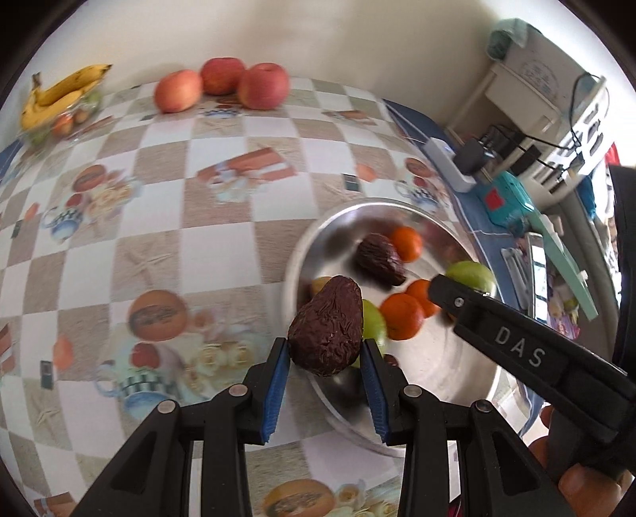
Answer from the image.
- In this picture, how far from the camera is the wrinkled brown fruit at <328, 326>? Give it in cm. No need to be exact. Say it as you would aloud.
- eleven centimetres
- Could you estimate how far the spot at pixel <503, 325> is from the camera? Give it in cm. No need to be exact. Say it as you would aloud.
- six centimetres
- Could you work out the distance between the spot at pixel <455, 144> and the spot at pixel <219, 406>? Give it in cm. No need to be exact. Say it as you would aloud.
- sixty-seven centimetres
